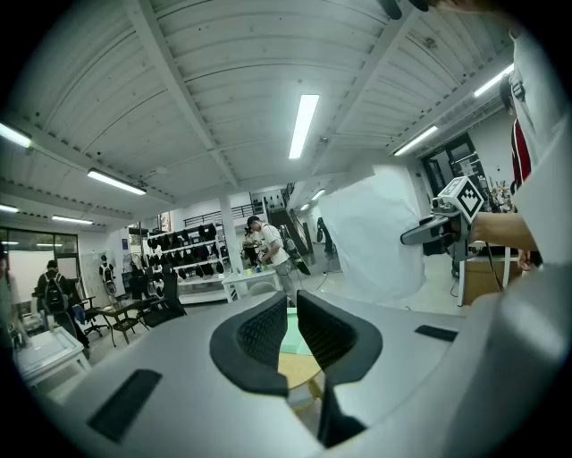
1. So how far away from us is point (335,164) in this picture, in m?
The estimated depth of point (335,164) from the camera is 3.516 m.
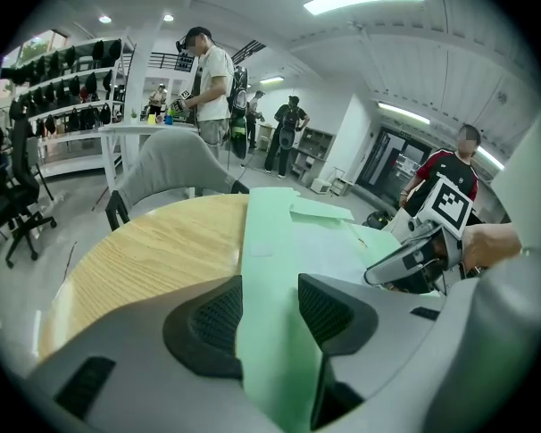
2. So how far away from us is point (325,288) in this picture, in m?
The estimated depth of point (325,288) from the camera is 0.072 m.
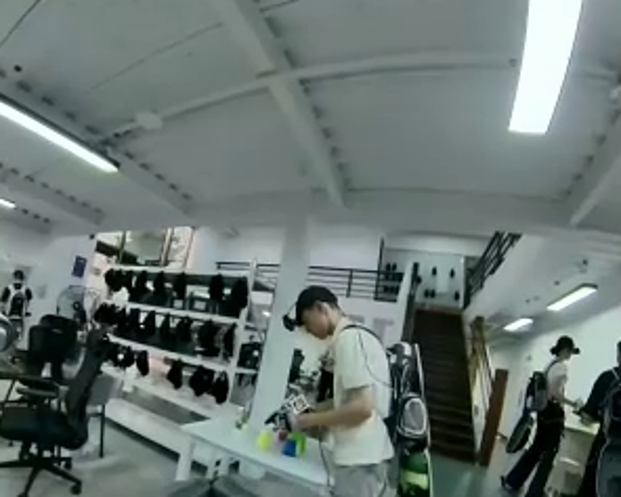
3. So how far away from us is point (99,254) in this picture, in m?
The estimated depth of point (99,254) from the camera is 4.615 m.
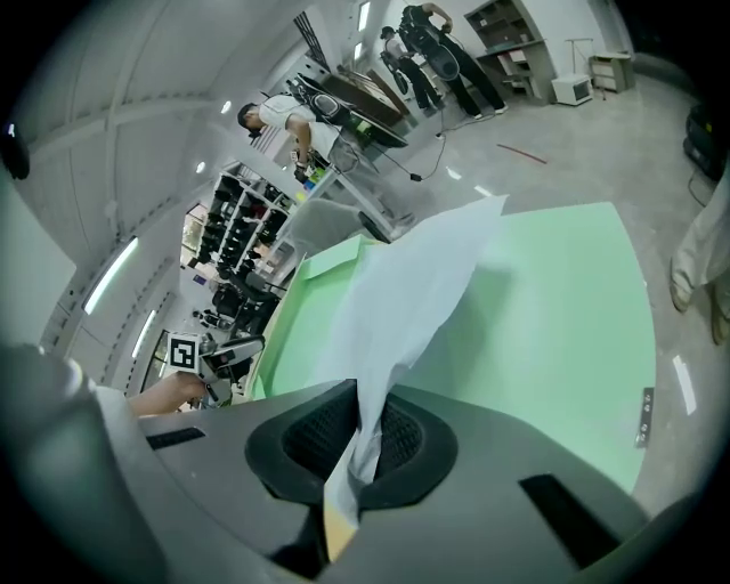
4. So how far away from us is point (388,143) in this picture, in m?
The estimated depth of point (388,143) from the camera is 0.961 m.
